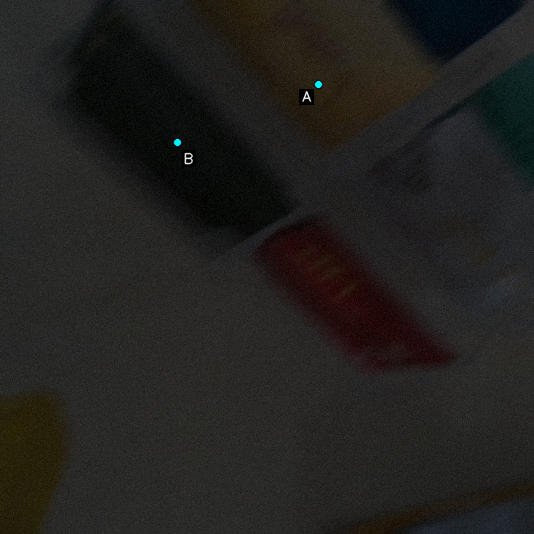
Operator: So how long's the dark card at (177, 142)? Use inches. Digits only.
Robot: 3.6
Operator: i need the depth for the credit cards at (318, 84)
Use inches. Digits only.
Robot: 7.7
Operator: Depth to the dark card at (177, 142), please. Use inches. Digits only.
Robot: 7.7
